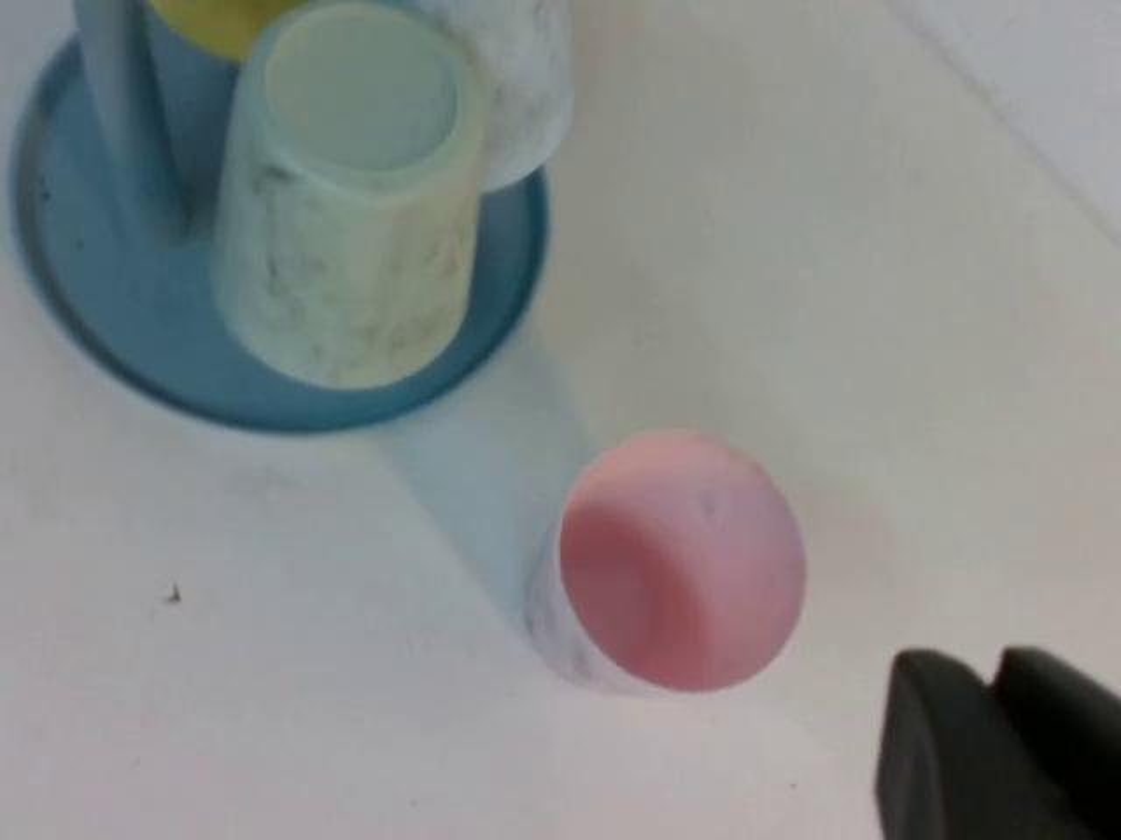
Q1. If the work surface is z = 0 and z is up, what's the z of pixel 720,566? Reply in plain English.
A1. Its height is 4.5 centimetres.

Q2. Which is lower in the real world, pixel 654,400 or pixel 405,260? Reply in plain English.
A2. Pixel 654,400 is lower.

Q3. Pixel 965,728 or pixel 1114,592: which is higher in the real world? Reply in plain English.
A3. It's pixel 965,728.

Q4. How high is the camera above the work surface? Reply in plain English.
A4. It's 36.5 centimetres up.

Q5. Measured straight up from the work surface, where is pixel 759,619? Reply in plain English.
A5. Its height is 6.9 centimetres.

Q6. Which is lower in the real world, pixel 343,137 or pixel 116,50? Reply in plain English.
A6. Pixel 116,50 is lower.

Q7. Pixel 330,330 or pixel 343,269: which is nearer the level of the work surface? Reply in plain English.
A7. It's pixel 330,330.

